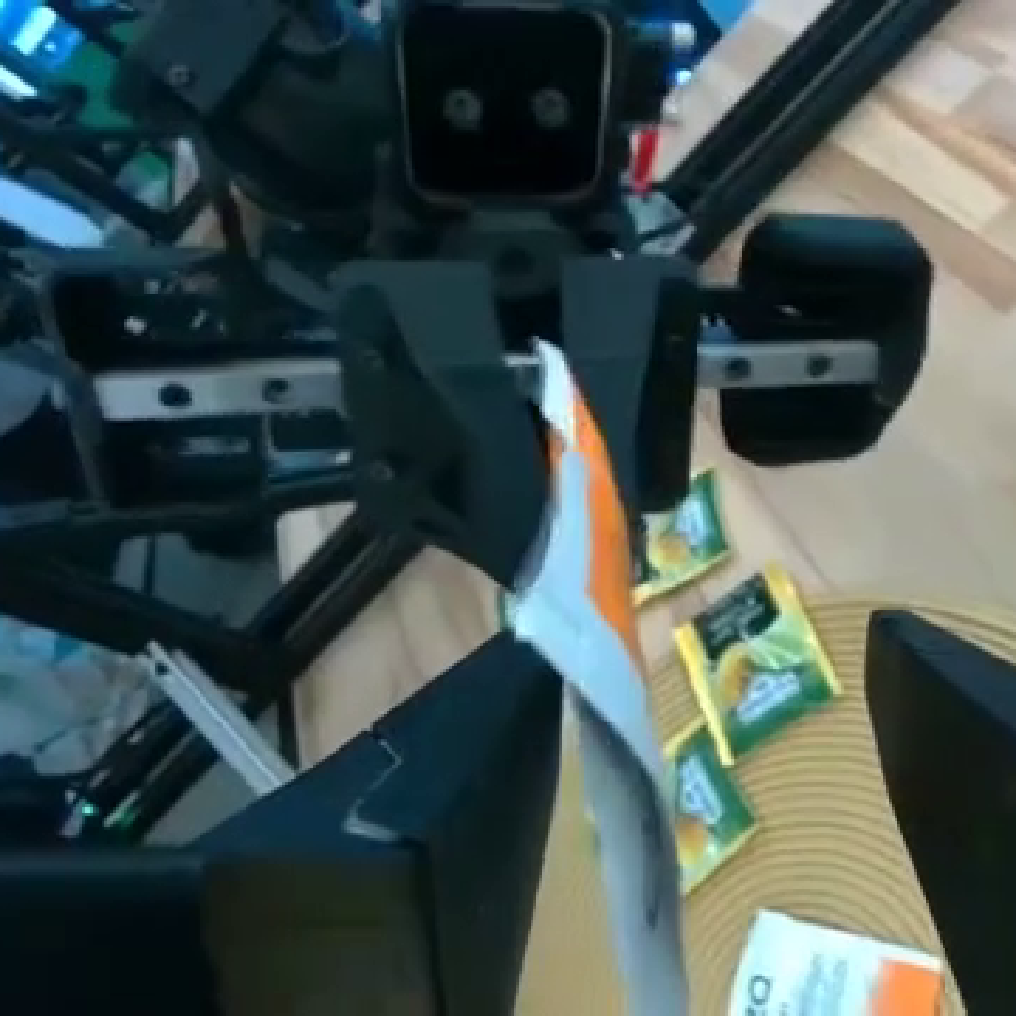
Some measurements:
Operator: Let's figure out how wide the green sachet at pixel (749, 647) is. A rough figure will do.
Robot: 6 cm
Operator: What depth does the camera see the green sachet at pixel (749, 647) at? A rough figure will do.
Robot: 43 cm
